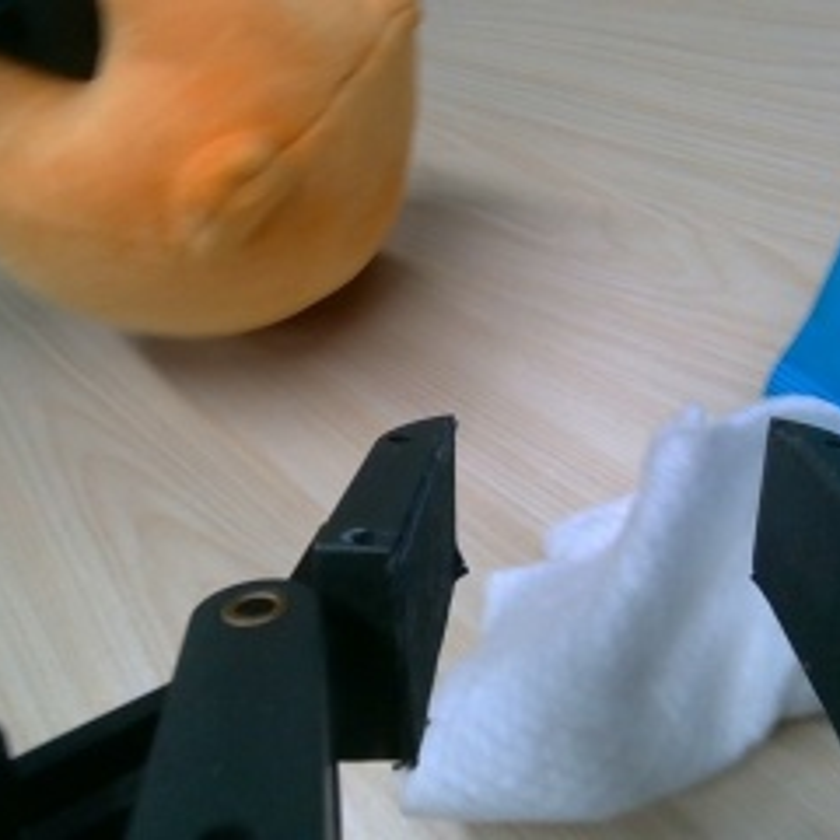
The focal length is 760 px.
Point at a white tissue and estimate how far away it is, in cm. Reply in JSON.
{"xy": [624, 680], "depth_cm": 13.1}
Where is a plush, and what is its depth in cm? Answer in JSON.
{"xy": [176, 190], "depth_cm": 18.1}
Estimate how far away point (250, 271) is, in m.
0.20
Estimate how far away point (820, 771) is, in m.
0.14
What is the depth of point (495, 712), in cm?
13.6
